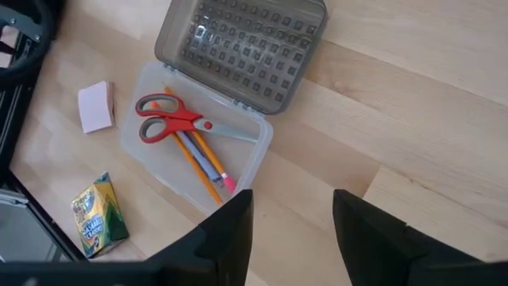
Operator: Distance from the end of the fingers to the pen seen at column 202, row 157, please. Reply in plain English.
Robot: The gap from the gripper tips to the pen seen at column 202, row 157 is around 27.4 centimetres.
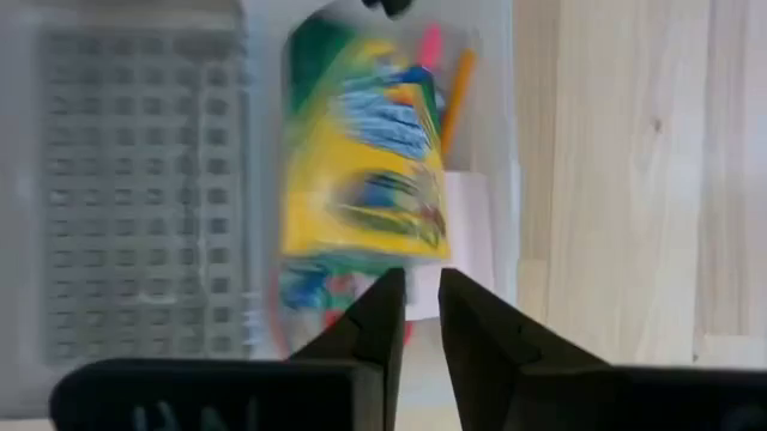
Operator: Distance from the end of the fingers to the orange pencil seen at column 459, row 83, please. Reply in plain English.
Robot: The gap from the gripper tips to the orange pencil seen at column 459, row 83 is around 15.7 centimetres.
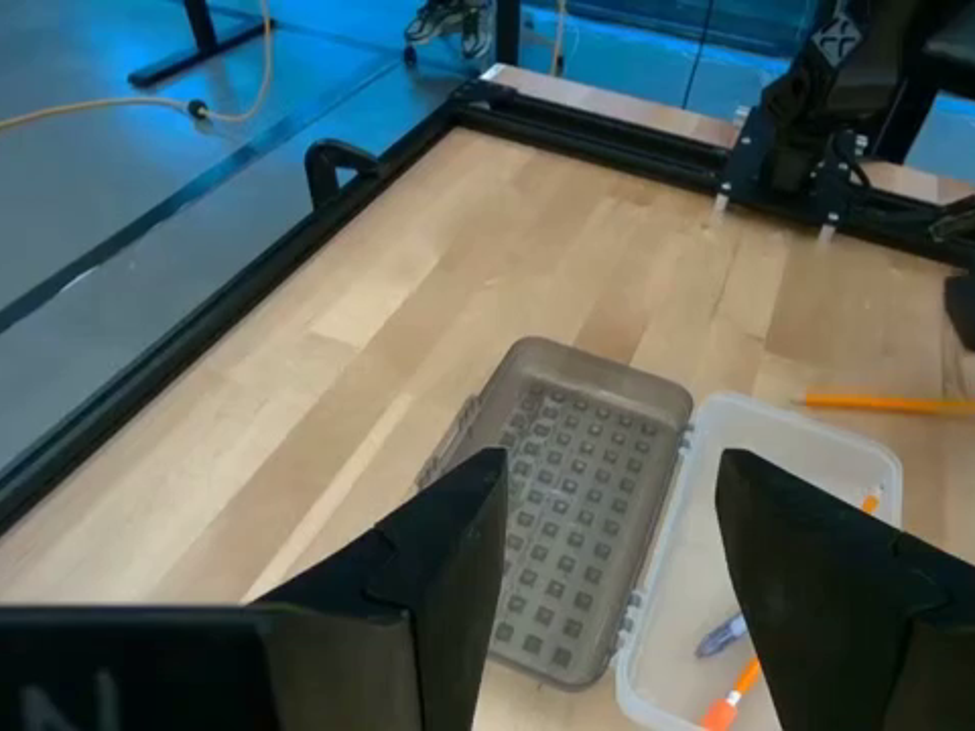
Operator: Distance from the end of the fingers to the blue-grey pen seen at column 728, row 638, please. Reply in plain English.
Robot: The gap from the gripper tips to the blue-grey pen seen at column 728, row 638 is around 30.4 centimetres.
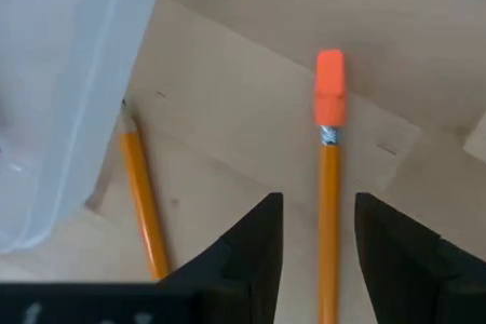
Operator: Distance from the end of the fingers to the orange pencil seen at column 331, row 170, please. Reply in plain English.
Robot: The gap from the gripper tips to the orange pencil seen at column 331, row 170 is around 2.1 centimetres.
